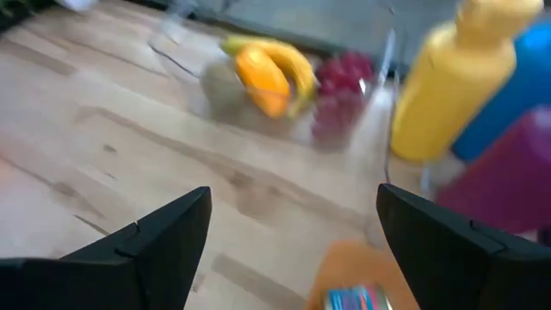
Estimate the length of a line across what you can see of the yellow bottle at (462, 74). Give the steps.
Actual size ~ 7.1 cm
Endpoints: (418, 52), (497, 92)
Apparent size = sqrt((497 - 418)**2 + (92 - 52)**2) = 89 px
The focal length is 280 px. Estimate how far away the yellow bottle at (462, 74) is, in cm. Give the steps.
Depth = focal length * actual size / apparent size = 280 * 7.1 / 89 = 22.3 cm
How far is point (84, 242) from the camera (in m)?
0.29
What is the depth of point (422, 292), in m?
0.08
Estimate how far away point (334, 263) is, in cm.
21.5
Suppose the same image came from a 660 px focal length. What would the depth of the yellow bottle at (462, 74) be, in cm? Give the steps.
Depth = focal length * actual size / apparent size = 660 * 7.1 / 89 = 52.7 cm
